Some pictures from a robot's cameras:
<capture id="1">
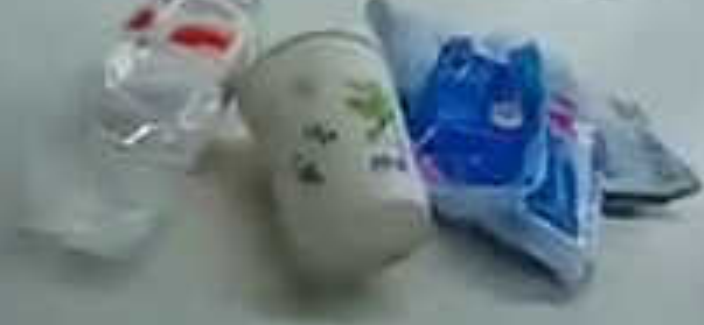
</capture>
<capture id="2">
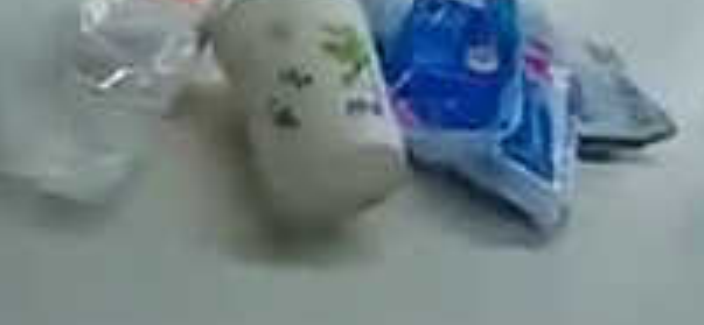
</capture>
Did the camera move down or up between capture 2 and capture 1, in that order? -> up
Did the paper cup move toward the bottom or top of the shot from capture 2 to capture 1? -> bottom
